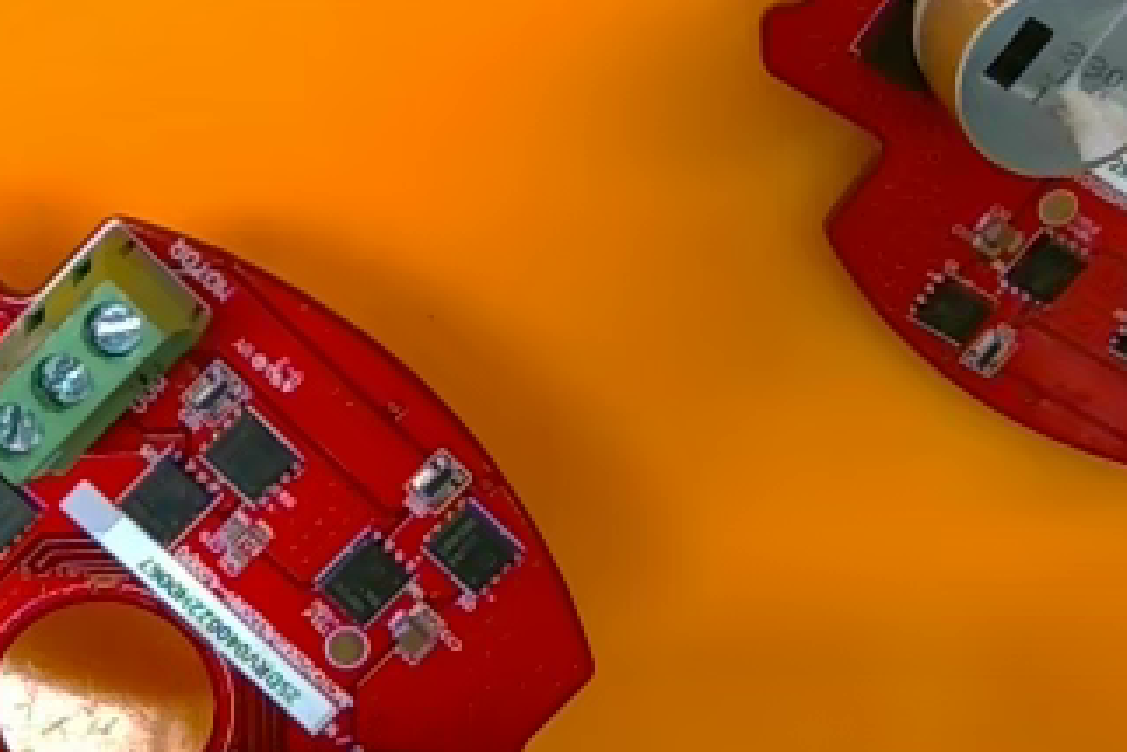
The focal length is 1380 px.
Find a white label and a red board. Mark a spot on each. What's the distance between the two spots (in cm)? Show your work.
White label: at (201, 603), depth ~ 10.7 cm
Red board: at (302, 540), depth ~ 10.7 cm
Difference in the image plane ~ 0.9 cm
Depth difference = 10.7 - 10.7 = 0.0 cm
Distance = sqrt(difference in the image plane**2 + depth difference**2) = sqrt(0.9**2 + 0.0**2) = 0.9 cm
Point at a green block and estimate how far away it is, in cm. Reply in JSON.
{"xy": [61, 376], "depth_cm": 9.8}
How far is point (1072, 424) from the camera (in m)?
0.131
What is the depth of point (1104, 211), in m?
0.121
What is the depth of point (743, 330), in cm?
13.0
